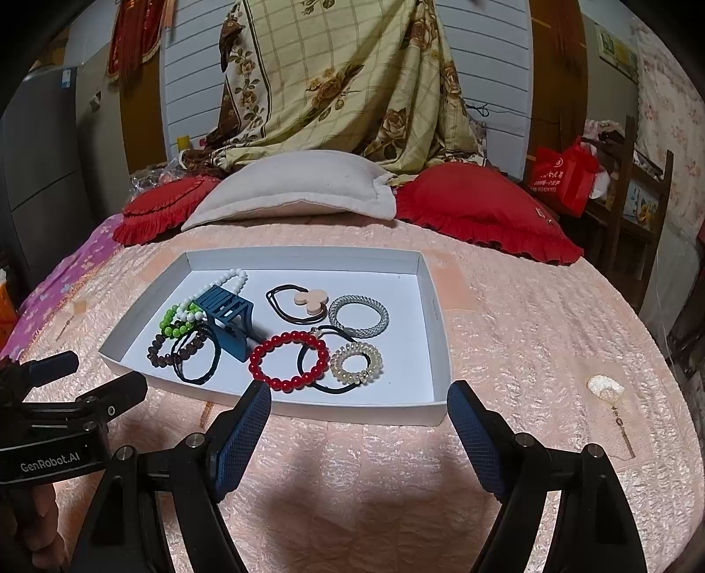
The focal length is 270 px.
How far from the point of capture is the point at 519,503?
0.148 ft

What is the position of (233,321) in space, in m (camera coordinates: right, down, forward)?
(-0.104, 0.007, 0.217)

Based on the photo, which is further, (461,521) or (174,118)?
(174,118)

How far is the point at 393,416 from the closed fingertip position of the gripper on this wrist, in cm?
5.9

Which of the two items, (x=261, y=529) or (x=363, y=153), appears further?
(x=363, y=153)

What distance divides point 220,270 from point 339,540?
35.3cm

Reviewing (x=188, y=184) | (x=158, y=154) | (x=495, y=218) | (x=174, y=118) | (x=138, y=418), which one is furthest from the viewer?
(x=158, y=154)

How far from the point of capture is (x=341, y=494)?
0.476ft

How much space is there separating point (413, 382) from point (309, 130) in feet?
3.141

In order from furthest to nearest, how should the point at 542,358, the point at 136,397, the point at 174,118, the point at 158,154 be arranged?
the point at 158,154, the point at 174,118, the point at 542,358, the point at 136,397

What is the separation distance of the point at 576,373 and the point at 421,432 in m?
0.182

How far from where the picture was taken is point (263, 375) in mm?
212

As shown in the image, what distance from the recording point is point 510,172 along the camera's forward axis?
988 mm

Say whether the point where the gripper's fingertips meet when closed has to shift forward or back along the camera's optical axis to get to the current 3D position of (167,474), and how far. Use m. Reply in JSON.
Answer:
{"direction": "back", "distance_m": 0.073}

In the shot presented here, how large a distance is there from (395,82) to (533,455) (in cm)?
107.4

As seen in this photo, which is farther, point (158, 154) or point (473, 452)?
point (158, 154)

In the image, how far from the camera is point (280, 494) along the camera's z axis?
143mm

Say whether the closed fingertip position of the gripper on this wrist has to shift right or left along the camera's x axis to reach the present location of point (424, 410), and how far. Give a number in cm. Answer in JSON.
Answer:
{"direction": "right", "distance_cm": 4.5}

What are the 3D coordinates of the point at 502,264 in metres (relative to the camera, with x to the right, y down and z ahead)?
(0.225, -0.074, 0.366)

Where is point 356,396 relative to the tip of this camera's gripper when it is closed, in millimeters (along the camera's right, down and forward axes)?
(0, 28, 75)

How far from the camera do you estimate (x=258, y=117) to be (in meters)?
0.840

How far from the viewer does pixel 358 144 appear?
85.6 centimetres

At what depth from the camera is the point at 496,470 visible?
0.062 metres

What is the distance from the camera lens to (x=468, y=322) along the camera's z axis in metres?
0.266

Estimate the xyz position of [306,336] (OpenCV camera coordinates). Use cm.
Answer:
(-4.3, 2.0, 23.7)

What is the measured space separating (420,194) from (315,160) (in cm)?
21.6

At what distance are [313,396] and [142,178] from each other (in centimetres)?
108.6
